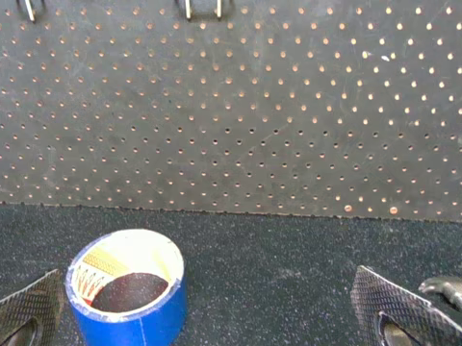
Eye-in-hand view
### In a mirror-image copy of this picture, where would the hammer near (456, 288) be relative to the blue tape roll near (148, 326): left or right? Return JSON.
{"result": "left"}

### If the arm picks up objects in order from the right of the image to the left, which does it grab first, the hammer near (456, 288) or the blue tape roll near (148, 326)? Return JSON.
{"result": "the hammer"}

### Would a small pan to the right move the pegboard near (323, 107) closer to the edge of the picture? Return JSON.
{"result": "no"}

